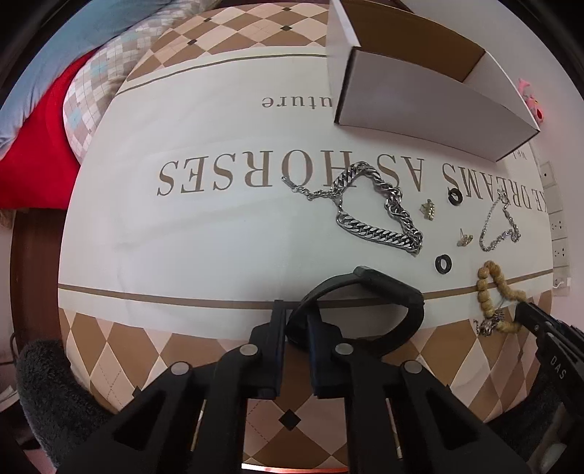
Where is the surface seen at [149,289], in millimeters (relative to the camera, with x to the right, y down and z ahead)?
(-99, 29, 130)

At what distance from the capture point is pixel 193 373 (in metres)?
0.065

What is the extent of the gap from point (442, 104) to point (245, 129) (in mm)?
144

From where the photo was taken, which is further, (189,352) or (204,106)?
(204,106)

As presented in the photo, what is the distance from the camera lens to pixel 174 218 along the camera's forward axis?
13.7 cm

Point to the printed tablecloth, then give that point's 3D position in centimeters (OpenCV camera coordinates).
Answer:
[204, 226], at (-5.7, -1.4, 13.6)

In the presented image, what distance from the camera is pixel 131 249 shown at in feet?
0.440

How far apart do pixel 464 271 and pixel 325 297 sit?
0.110 meters

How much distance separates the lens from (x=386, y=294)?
12.2 centimetres

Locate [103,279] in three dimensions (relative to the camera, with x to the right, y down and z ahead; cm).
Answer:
(-15.2, 2.5, 13.1)

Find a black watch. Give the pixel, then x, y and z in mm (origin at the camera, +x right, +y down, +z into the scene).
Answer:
(369, 310), at (47, 39, 129)

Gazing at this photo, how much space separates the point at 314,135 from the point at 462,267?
0.147 meters

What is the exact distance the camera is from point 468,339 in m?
0.124

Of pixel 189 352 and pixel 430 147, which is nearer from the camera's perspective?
pixel 189 352

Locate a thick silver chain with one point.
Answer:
[376, 215]

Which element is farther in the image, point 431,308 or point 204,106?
point 204,106

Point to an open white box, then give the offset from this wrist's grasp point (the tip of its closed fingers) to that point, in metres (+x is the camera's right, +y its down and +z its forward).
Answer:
(412, 98), offset (0.078, -0.131, -0.025)

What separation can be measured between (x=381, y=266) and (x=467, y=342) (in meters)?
0.102

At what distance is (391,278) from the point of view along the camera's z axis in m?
0.124

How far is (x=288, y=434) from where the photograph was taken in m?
0.116

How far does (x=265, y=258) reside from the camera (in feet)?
0.438
